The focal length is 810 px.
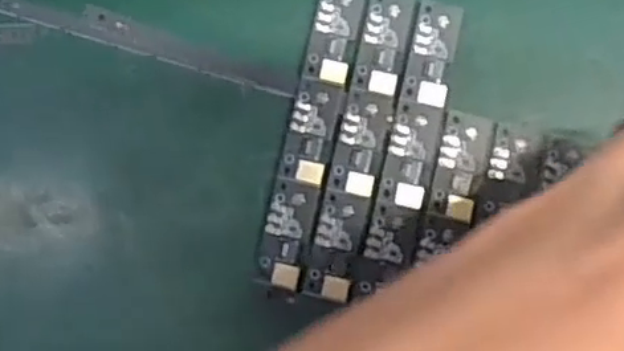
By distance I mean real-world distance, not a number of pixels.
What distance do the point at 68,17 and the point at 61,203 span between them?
0.155 ft

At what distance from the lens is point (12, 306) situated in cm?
20.0

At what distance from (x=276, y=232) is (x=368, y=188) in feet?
0.081

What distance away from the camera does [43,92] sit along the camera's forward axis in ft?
0.663

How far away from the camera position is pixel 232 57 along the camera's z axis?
201 millimetres

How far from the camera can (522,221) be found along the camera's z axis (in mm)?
135

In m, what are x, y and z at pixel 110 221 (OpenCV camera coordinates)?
(-0.050, 0.011, 0.201)

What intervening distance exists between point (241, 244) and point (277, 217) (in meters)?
0.011

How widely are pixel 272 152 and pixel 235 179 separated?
1.1 cm

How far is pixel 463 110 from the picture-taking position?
0.198 meters

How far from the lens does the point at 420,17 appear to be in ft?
0.652

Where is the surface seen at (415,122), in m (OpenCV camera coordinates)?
(0.025, -0.013, 0.197)

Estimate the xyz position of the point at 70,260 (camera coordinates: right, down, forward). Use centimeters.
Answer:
(-6.0, 2.1, 20.0)

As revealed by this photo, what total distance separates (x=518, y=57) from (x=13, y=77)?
0.126m

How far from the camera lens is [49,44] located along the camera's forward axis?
20.1cm

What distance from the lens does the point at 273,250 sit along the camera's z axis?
196mm

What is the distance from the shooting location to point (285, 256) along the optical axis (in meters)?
0.195
